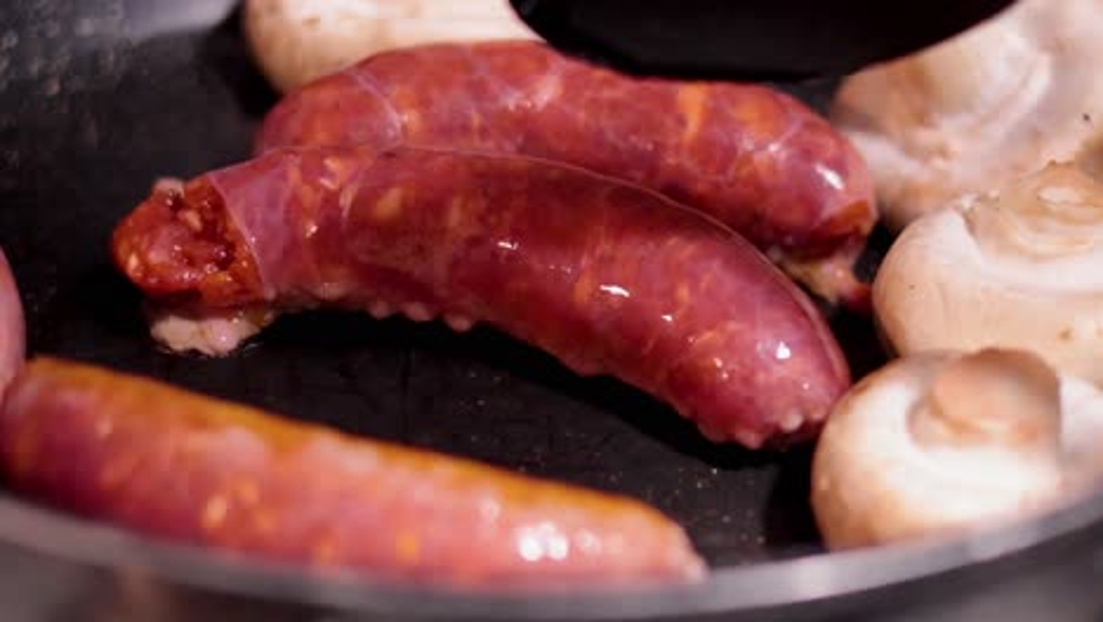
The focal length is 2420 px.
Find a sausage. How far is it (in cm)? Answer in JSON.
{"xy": [503, 274], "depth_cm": 36.0}
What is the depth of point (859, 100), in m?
0.40
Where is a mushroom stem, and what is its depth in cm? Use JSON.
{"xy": [993, 404], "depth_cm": 32.5}
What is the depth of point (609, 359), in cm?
36.1
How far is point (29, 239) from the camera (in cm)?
39.4
